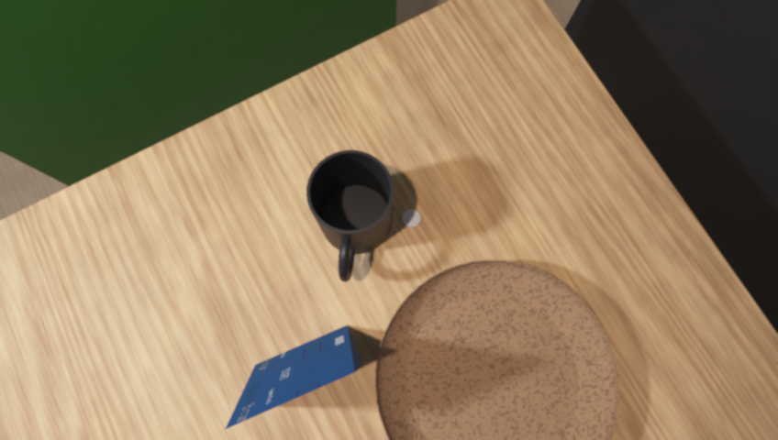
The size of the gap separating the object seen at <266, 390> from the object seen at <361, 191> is 5.0 cm.
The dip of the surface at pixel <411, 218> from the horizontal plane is 0°.
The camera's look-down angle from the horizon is 77°.
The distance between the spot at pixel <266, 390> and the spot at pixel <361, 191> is 23.8 cm.
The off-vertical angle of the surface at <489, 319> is 90°.
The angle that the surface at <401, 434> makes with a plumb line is 57°.
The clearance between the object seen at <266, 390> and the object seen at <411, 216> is 12.2 cm.
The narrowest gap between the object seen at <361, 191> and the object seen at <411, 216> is 1.0 cm.
